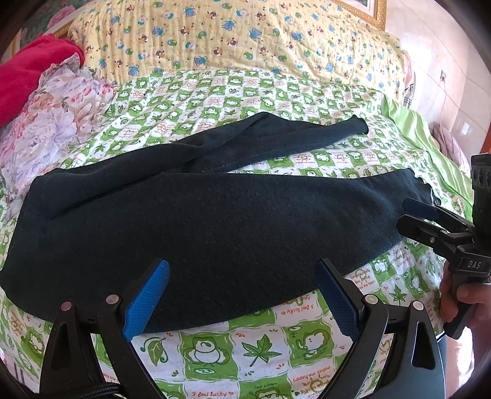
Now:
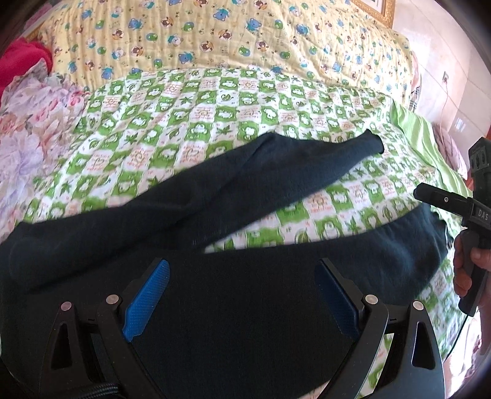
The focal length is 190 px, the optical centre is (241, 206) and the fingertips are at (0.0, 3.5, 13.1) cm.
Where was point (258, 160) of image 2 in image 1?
[255, 130]
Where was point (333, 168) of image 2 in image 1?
[316, 137]
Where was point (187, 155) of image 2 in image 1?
[201, 127]
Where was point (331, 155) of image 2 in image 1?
[315, 128]
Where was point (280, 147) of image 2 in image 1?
[273, 123]
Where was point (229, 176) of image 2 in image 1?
[232, 134]
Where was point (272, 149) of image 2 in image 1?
[267, 124]
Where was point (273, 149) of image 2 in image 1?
[267, 124]
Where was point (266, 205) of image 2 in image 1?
[258, 153]
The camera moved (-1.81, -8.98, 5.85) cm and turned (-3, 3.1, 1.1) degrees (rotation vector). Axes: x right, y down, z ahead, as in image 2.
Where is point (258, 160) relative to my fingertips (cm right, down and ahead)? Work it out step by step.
Same point in image 1: (255, 130)
Lens distortion: too large to triangulate
Estimated depth ≈ 24.2 cm
Right of the camera ≈ 2.3 cm
Down from the camera ≈ -6.1 cm
From the fingertips = (right, down, depth) − fingertips = (2.3, -6.1, 24.2) − (0.0, 3.5, 13.1) = (2.3, -9.6, 11.1) cm
Would closing now pinch that exact spot? no
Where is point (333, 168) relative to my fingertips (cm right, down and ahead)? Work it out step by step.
Same point in image 1: (316, 137)
Lens distortion: too large to triangulate
Estimated depth ≈ 25.7 cm
Right of the camera ≈ 13.8 cm
Down from the camera ≈ -5.6 cm
From the fingertips = (right, down, depth) − fingertips = (13.8, -5.6, 25.7) − (0.0, 3.5, 13.1) = (13.8, -9.1, 12.6) cm
Would closing now pinch that exact spot? no
